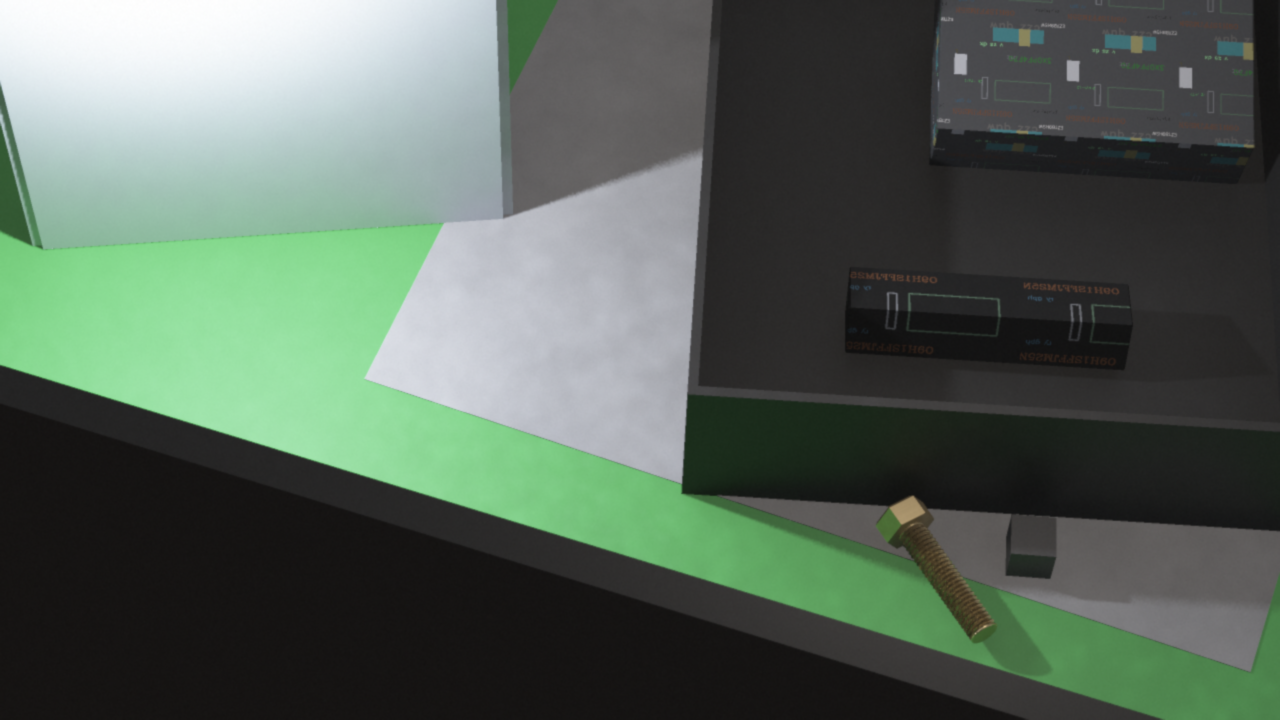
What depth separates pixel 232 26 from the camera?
1.858 m

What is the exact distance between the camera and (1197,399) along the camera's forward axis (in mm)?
1981

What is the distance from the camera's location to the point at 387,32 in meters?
1.877

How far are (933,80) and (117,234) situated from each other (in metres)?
0.577

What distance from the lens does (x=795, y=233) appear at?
80.70 inches

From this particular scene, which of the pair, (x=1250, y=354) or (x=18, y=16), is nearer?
(x=18, y=16)

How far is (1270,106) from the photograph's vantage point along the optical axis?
6.820ft

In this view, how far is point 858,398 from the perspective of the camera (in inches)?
72.33

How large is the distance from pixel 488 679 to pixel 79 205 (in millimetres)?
657

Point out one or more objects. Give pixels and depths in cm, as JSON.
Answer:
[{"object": "bolt", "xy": [935, 565], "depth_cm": 188.3}, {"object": "cube", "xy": [1031, 546], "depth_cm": 188.5}]

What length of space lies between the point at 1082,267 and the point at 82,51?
688 millimetres

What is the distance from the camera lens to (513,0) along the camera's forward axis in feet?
7.100

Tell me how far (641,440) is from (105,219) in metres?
0.395

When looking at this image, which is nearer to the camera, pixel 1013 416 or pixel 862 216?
pixel 1013 416

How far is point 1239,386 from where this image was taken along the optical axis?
1987mm

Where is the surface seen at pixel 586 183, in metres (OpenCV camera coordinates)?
(-0.037, -0.123, 2.073)

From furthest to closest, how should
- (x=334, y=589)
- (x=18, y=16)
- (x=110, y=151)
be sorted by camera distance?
(x=110, y=151), (x=18, y=16), (x=334, y=589)

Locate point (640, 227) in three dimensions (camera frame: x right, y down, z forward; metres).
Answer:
(0.000, -0.091, 2.053)
